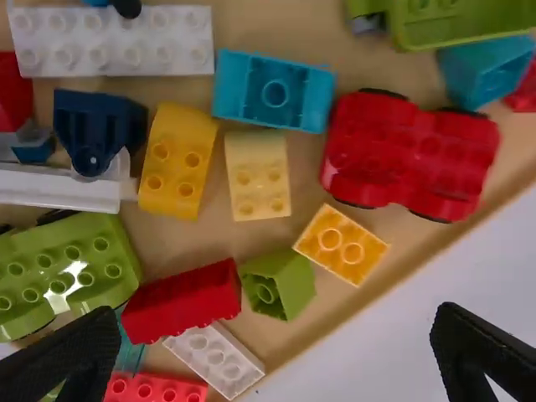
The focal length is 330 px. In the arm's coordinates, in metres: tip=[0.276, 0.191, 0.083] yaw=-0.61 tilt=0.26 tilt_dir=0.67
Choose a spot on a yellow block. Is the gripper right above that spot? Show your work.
Yellow block: pixel (255, 154)
Going straight down, the gripper lands at: (262, 223)
Gap right in the picture ≈ -0.004 m
Gap up in the picture ≈ 0.044 m
Picture right, in the arm's axes = (cos(yaw), sin(yaw)) = (cos(-0.61), sin(-0.61)) = (0.820, -0.573)
Picture up, in the arm's axes = (-sin(yaw), cos(yaw)) = (0.573, 0.820)
Move = gap right × picture right + gap up × picture up = -0.004 × (0.820, -0.573) + 0.044 × (0.573, 0.820) = (0.022, 0.038) m
New position = tip + move = (0.276, 0.191) + (0.022, 0.038) = (0.298, 0.229) m
Distance to move = √(0.022² + 0.038²) = 0.044 m
Lined up (within 0.02 m)? 0.044 ≥ 0.02, so no
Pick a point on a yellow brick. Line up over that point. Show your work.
Yellow brick: pixel (182, 131)
Going straight down, the gripper lands at: (262, 223)
Gap right in the picture ≈ -0.041 m
Gap up in the picture ≈ 0.057 m
Picture right, in the arm's axes = (cos(yaw), sin(yaw)) = (cos(-0.61), sin(-0.61)) = (0.820, -0.573)
Picture up, in the arm's axes = (-sin(yaw), cos(yaw)) = (0.573, 0.820)
Move = gap right × picture right + gap up × picture up = -0.041 × (0.820, -0.573) + 0.057 × (0.573, 0.820) = (-0.001, 0.070) m
New position = tip + move = (0.276, 0.191) + (-0.001, 0.070) = (0.275, 0.261) m
Distance to move = √((-0.001)² + 0.070²) = 0.070 m
Lined up before moving (within 0.02 m)? 0.070 ≥ 0.02, so no
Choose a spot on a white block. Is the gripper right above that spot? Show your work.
White block: pixel (209, 349)
Going straight down, the gripper lands at: (262, 223)
Gap right in the picture ≈ -0.037 m
Gap up in the picture ≈ -0.082 m
Picture right, in the arm's axes = (cos(yaw), sin(yaw)) = (cos(-0.61), sin(-0.61)) = (0.820, -0.573)
Picture up, in the arm's axes = (-sin(yaw), cos(yaw)) = (0.573, 0.820)
Move = gap right × picture right + gap up × picture up = -0.037 × (0.820, -0.573) + (-0.082) × (0.573, 0.820) = (-0.077, -0.046) m
New position = tip + move = (0.276, 0.191) + (-0.077, -0.046) = (0.199, 0.145) m
Distance to move = √((-0.077)² + (-0.046)²) = 0.090 m
Lined up (within 0.02 m)? 0.090 ≥ 0.02, so no
